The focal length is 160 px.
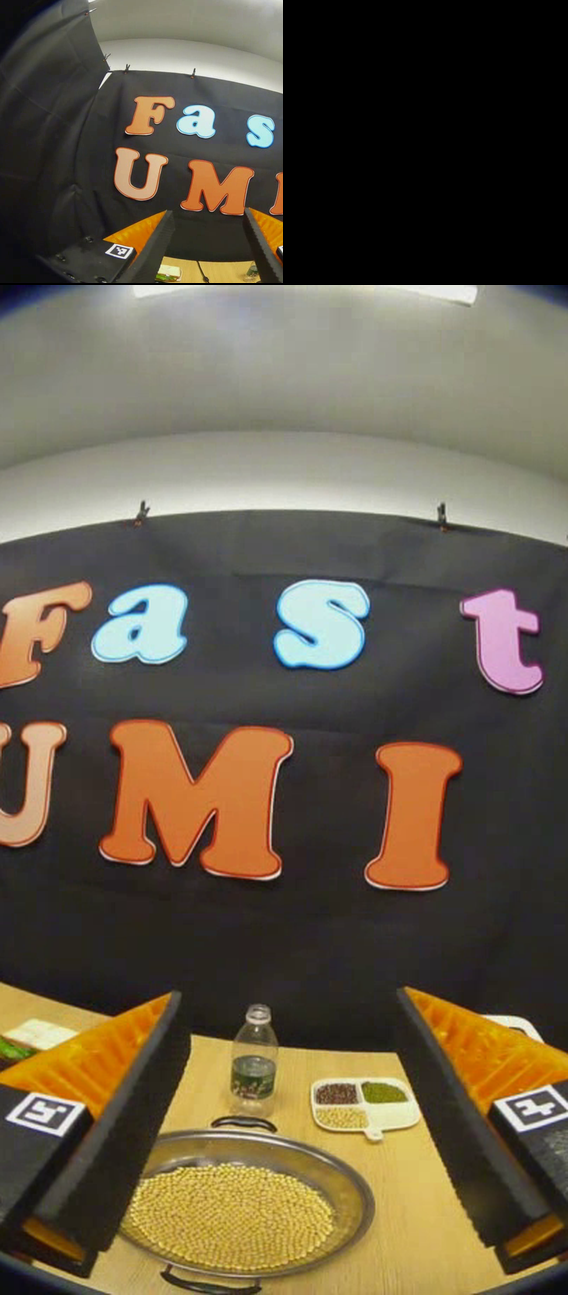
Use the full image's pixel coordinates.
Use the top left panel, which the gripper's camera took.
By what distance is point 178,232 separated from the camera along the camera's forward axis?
67.8 centimetres

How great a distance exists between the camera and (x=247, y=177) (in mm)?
618

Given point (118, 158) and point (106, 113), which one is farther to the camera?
point (106, 113)

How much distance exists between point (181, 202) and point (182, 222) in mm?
135

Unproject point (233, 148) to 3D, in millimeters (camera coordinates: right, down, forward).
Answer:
(491, 41, 718)

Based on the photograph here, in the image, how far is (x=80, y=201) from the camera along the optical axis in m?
0.869

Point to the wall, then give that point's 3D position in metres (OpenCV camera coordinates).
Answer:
(204,58), at (0.791, -1.388, 1.798)

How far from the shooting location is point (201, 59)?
180.9 cm

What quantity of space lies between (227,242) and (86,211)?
85.8cm

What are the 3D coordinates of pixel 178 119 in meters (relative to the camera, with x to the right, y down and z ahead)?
(0.222, -0.156, 0.916)

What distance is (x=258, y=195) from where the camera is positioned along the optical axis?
0.556 metres

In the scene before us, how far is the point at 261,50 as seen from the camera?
4.811ft

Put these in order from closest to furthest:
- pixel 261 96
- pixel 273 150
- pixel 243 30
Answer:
pixel 273 150
pixel 261 96
pixel 243 30

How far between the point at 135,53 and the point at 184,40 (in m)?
0.865

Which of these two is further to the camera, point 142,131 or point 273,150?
point 142,131

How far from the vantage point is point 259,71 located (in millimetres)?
1517

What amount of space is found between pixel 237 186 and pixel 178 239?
47.0 cm

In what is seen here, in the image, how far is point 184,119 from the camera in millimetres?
905
